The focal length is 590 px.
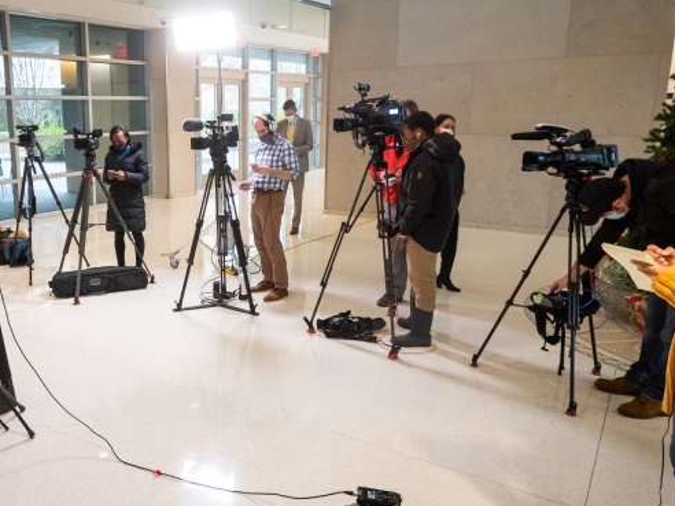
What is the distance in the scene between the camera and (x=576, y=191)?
3.17m

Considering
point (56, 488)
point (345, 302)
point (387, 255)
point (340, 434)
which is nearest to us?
point (56, 488)

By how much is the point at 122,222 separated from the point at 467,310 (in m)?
3.08

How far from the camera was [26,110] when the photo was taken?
839cm

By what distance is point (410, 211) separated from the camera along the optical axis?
148 inches

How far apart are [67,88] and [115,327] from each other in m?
6.10

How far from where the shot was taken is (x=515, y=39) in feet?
24.9

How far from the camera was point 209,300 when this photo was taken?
4.88m

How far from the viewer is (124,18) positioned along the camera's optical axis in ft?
27.4

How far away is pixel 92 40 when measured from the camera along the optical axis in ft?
29.9

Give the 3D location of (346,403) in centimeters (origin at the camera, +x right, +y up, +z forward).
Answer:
(5, -83, 324)

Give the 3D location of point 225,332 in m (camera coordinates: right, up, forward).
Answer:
(-0.81, -0.57, 4.24)

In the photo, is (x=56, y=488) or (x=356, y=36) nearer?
(x=56, y=488)

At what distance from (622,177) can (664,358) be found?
1.03 m

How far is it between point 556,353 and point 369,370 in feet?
4.40

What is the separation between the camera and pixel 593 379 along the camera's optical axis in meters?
3.68

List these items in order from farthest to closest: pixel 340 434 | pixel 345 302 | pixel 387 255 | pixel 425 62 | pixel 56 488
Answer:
pixel 425 62 → pixel 345 302 → pixel 387 255 → pixel 340 434 → pixel 56 488

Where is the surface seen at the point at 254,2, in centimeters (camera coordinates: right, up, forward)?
(-131, 395, 931)

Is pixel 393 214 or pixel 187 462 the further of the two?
pixel 393 214

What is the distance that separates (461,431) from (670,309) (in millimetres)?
1264

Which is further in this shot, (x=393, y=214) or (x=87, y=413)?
(x=393, y=214)

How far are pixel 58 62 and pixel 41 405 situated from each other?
715 cm

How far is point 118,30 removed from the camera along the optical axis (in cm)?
954
